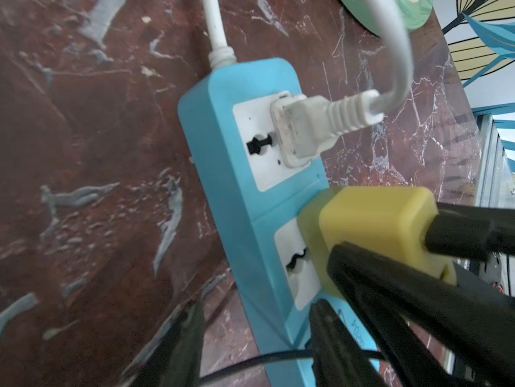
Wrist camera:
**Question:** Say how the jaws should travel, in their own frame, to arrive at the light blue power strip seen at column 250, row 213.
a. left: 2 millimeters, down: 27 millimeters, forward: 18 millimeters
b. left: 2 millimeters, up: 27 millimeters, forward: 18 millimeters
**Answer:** b. left: 2 millimeters, up: 27 millimeters, forward: 18 millimeters

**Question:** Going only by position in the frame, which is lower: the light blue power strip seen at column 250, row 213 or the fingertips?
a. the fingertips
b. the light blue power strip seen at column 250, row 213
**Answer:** a. the fingertips

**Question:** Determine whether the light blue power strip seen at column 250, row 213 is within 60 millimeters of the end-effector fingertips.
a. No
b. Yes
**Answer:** b. Yes

